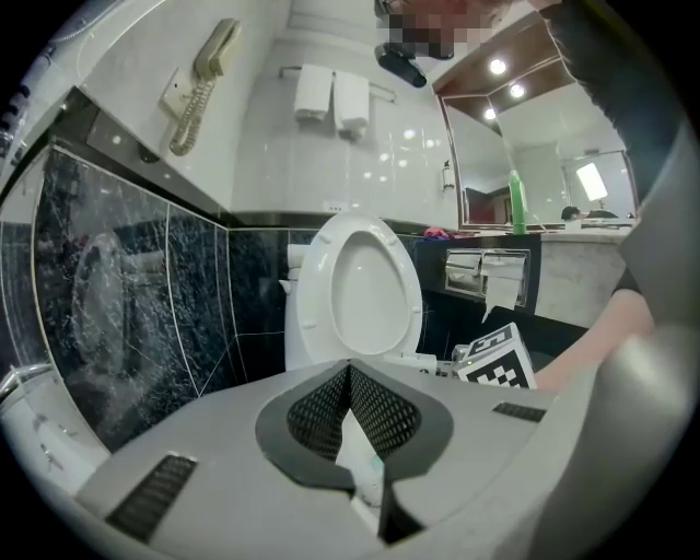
1. Estimate how far from the lens the toilet near (356, 290) is.
A) 29.7 inches
B) 17.8 inches
B) 17.8 inches
2. What's the range from the camera to the spot at (278, 331)?
A) 53.3 inches
B) 35.8 inches
C) 16.2 inches
D) 24.1 inches
D) 24.1 inches
3. I need to know which is nearer the camera, the spot at (342, 219) or the spot at (487, 184).
A) the spot at (342, 219)
B) the spot at (487, 184)
A) the spot at (342, 219)
4. What is the depth value of the spot at (211, 217)?
A) 32.4 inches
B) 70.2 inches
C) 14.9 inches
C) 14.9 inches
5. Of the spot at (347, 175) and the spot at (311, 406), which is a longer way from the camera?
A) the spot at (311, 406)
B) the spot at (347, 175)
B) the spot at (347, 175)
6. Distance of the spot at (223, 175) from the lens?
A) 3.9 inches
B) 16.4 inches
C) 8.0 inches
B) 16.4 inches
7. How far does the toilet near (356, 290) sit from the spot at (487, 184)?
A) 43.2 inches
B) 22.7 inches
A) 43.2 inches
